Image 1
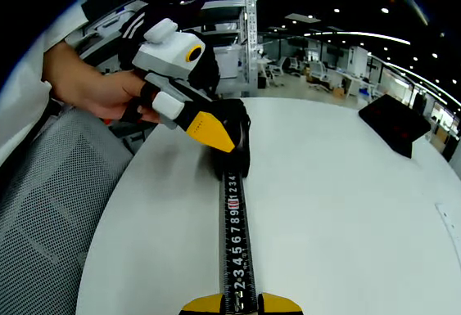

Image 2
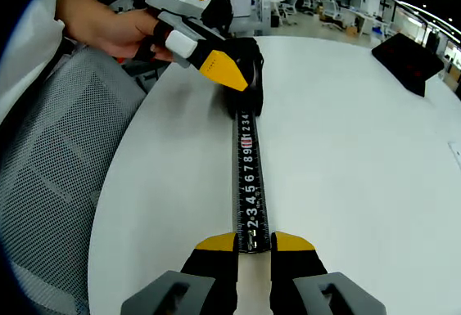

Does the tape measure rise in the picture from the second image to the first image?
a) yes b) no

b

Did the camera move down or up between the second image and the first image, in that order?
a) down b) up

b

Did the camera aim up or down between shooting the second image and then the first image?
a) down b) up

b

